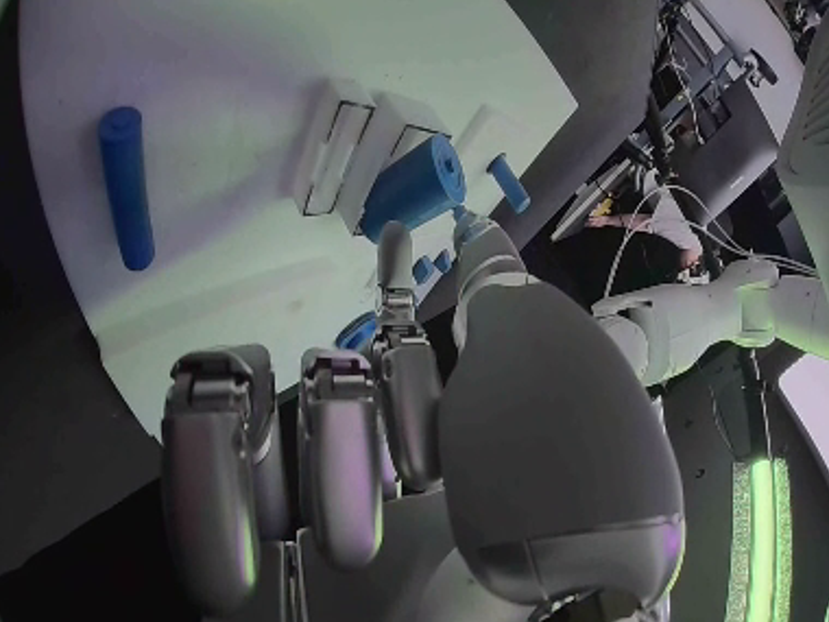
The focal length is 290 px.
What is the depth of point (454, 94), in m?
0.155
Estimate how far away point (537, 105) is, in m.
0.223
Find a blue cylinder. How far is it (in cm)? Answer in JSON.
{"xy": [422, 184], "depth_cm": 13.9}
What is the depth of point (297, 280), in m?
0.193
